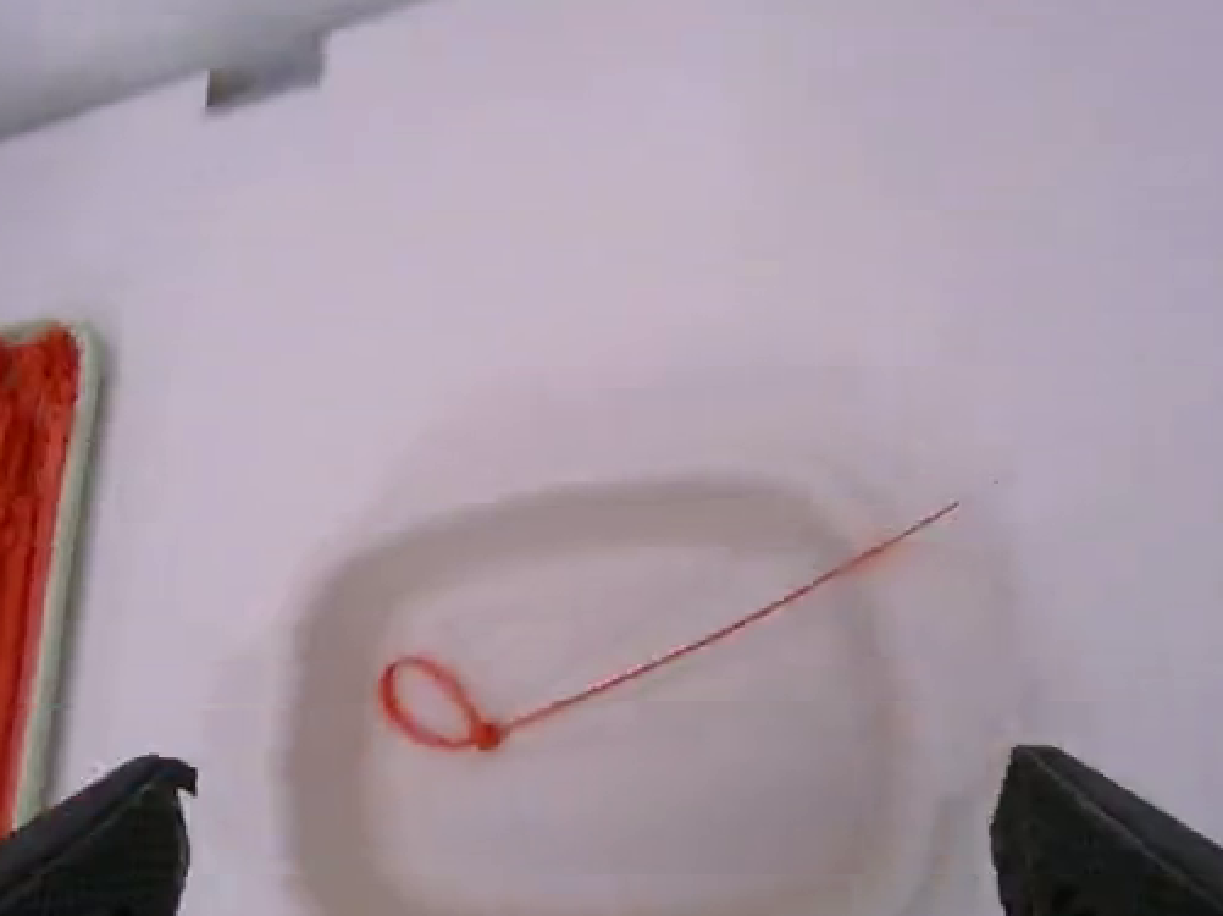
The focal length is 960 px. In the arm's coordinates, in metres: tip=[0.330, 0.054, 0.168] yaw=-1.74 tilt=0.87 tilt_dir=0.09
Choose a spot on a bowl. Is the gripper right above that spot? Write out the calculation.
Bowl: at (735, 821)
Going straight down, the gripper lands at: (812, 827)
Gap right in the picture ≈ -0.023 m
Gap up in the picture ≈ 0.001 m
Picture right, in the arm's axes = (cos(yaw), sin(yaw)) = (cos(-1.74), sin(-1.74)) = (-0.168, -0.986)
Picture up, in the arm's axes = (-sin(yaw), cos(yaw)) = (0.986, -0.168)
Move = gap right × picture right + gap up × picture up = -0.023 × (-0.168, -0.986) + 0.001 × (0.986, -0.168) = (0.005, 0.023) m
Goal = tip + move = (0.330, 0.054) + (0.005, 0.023) = (0.335, 0.077) m
Length of the move = √(0.005² + 0.023²) = 0.024 m
Lined up (within 0.02 m)? 0.024 ≥ 0.02, so no
